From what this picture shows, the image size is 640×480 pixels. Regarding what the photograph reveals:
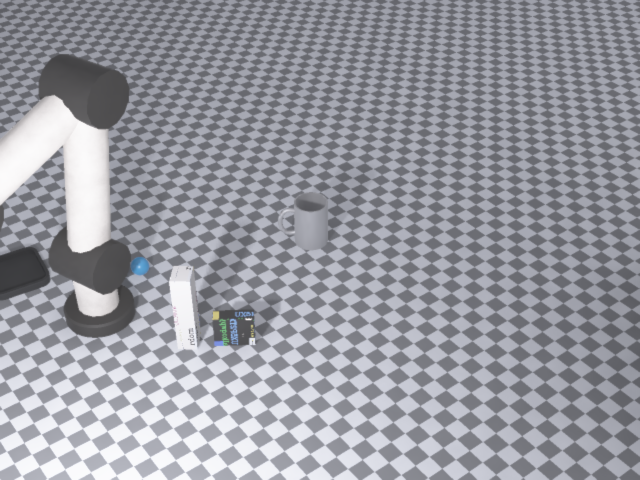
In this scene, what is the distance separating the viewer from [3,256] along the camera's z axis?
2113 mm

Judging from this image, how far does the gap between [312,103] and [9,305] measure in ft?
3.395

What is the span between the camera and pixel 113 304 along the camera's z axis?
6.374 feet

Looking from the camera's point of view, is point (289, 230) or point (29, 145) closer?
point (29, 145)

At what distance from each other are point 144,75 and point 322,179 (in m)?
0.735

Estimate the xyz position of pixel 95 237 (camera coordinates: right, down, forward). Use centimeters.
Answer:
(-42.6, -0.5, 182.9)

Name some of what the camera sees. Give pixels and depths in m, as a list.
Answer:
- mug [308, 221]: 2.103 m
- box [185, 307]: 1.839 m

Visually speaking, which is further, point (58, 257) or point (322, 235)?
point (322, 235)

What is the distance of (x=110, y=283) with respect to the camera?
188.0 centimetres

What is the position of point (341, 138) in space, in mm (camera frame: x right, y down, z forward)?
(56, -265, 2515)

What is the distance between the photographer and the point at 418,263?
2116 mm

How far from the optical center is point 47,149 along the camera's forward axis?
5.599 ft

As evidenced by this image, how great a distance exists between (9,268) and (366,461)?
0.922 m

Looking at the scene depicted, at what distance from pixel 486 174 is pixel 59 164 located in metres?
1.068

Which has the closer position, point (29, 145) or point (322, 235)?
point (29, 145)

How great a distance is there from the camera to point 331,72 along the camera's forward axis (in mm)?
2793

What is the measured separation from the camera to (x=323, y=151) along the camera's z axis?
2467 mm

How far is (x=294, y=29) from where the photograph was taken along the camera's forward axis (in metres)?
3.010
